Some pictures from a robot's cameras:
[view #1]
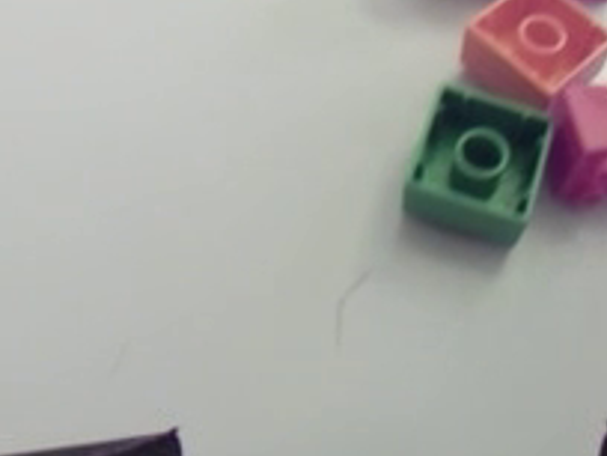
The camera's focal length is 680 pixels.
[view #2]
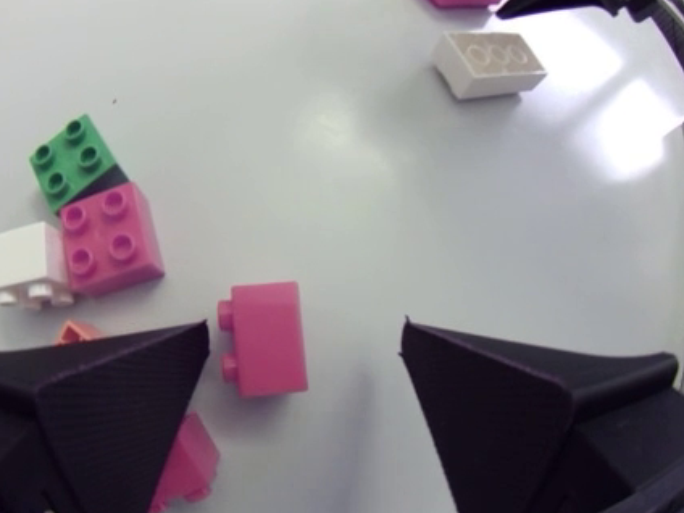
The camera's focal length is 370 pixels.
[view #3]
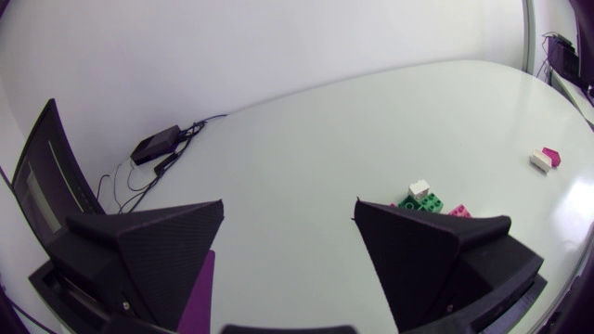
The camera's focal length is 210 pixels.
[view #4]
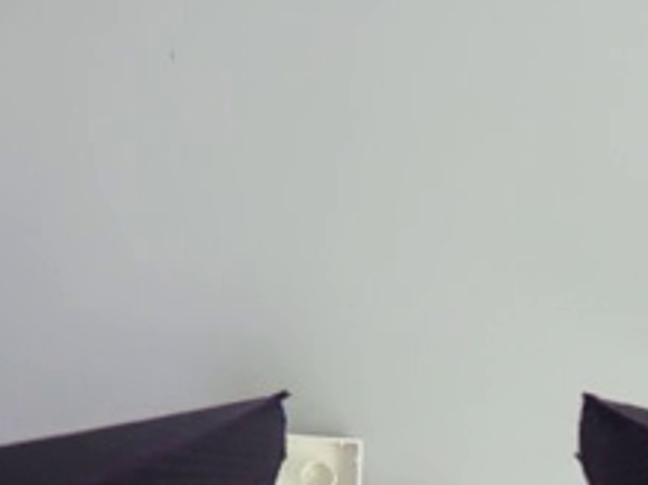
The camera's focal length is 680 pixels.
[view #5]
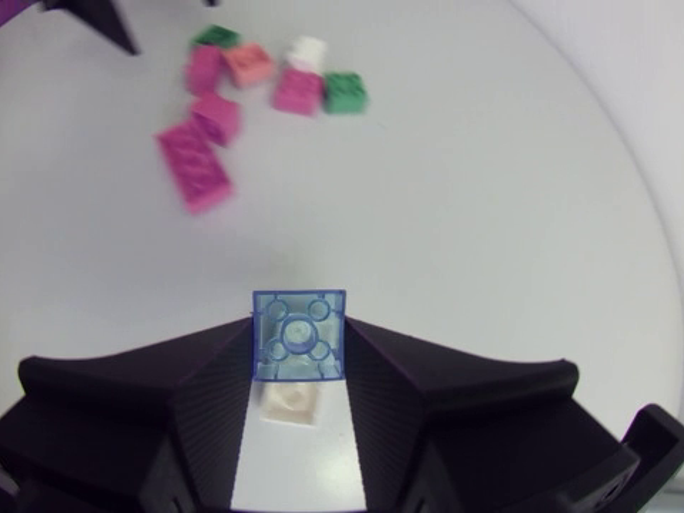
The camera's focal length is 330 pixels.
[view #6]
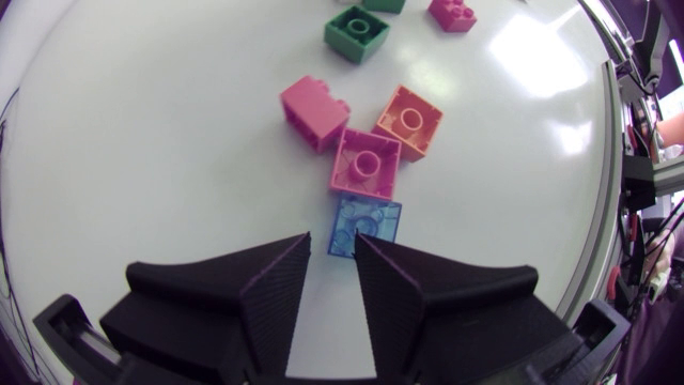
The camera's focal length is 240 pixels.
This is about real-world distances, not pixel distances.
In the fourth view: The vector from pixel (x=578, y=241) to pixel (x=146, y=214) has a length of 0.20 m.
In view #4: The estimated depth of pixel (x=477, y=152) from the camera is 0.31 m.
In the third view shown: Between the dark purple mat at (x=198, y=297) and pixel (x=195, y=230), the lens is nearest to pixel (x=195, y=230).
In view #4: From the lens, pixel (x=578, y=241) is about 0.29 m away.
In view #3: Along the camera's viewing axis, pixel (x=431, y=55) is 0.65 m out.
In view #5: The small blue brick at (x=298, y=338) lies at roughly 0.11 m from the camera.
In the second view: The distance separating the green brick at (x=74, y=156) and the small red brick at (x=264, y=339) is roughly 0.10 m.
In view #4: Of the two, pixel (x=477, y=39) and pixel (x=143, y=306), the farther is pixel (x=477, y=39).
